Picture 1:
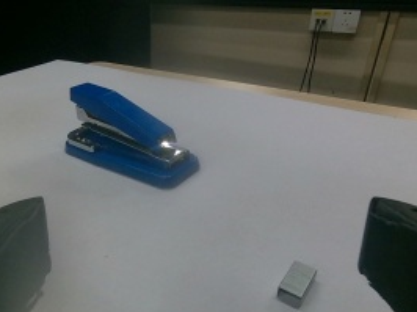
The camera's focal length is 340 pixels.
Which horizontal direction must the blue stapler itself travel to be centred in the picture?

right

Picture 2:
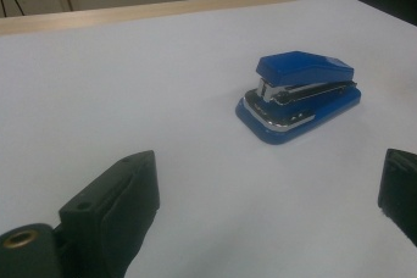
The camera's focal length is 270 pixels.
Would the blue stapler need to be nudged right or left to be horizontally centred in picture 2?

left

